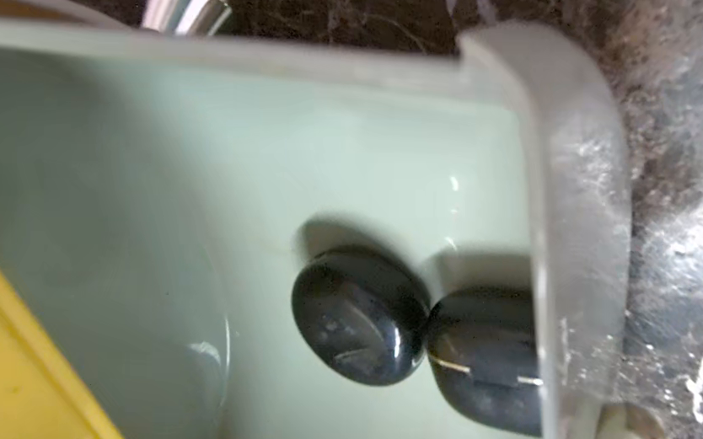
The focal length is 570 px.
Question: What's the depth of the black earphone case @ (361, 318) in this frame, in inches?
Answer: ~7.2 in

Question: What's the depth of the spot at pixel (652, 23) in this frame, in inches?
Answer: ~4.7 in

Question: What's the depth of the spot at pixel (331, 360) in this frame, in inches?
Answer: ~7.9 in

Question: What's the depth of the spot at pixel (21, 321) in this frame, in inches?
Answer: ~5.6 in

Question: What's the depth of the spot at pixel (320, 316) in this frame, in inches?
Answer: ~7.5 in

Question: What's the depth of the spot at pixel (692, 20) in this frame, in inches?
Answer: ~4.4 in

